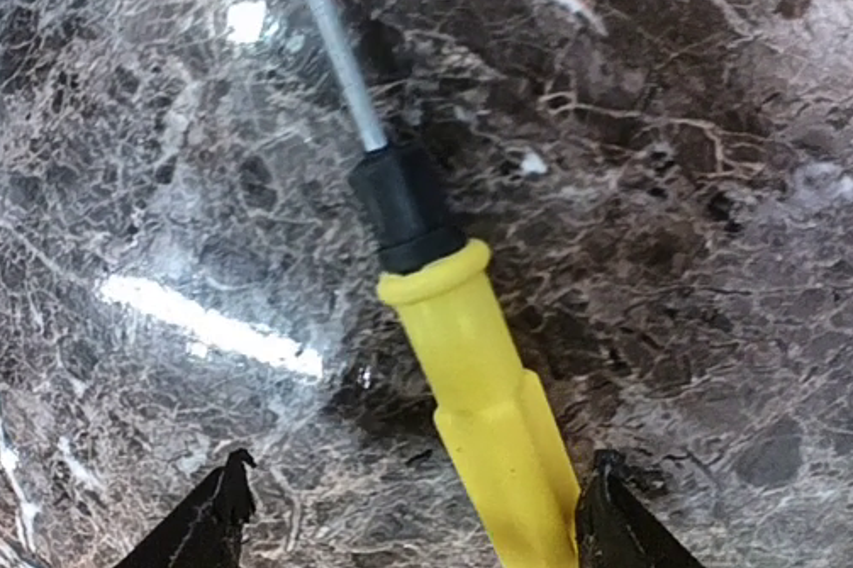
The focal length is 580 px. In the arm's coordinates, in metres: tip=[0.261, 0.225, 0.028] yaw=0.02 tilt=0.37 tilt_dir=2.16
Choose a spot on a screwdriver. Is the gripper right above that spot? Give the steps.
Screwdriver: at (496, 421)
Going straight down, the gripper lands at: (429, 451)
Error right in the image ≈ 0.014 m
Error up in the image ≈ 0.018 m
Image right, in the arm's axes = (cos(yaw), sin(yaw)) = (cos(0.02), sin(0.02)) = (1.000, 0.020)
Image up, in the arm's axes = (-sin(yaw), cos(yaw)) = (-0.020, 1.000)
Move = error right × image right + error up × image up = 0.014 × (1.000, 0.020) + 0.018 × (-0.020, 1.000) = (0.014, 0.018) m
Target = tip + move = (0.261, 0.225) + (0.014, 0.018) = (0.275, 0.243) m
Length of the move = √(0.014² + 0.018²) = 0.023 m
Lined up (within 0.02 m)? 0.023 ≥ 0.02, so no
